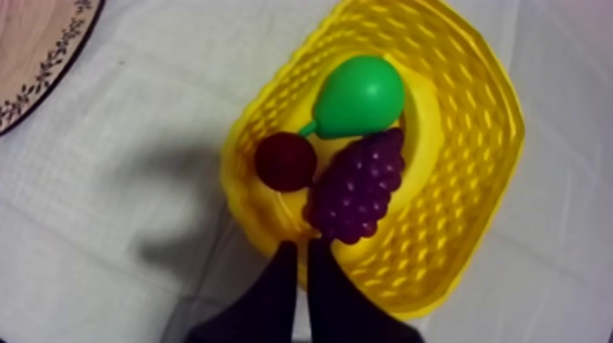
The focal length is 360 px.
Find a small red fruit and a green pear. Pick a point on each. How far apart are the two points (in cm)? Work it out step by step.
Small red fruit: at (285, 161), depth ~ 25.5 cm
Green pear: at (358, 97), depth ~ 25.6 cm
Offset across the image ~ 7.1 cm
Depth offset = 25.6 - 25.5 = 0.1 cm
Distance = sqrt(offset across the image**2 + depth offset**2) = sqrt(7.1**2 + 0.1**2) = 7.1 cm
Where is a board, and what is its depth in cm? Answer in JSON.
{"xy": [37, 46], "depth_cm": 23.0}
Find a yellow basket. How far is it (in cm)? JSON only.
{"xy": [473, 182], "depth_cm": 27.0}
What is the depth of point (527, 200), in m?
0.372
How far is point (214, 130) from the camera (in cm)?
27.9
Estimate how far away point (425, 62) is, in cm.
29.4
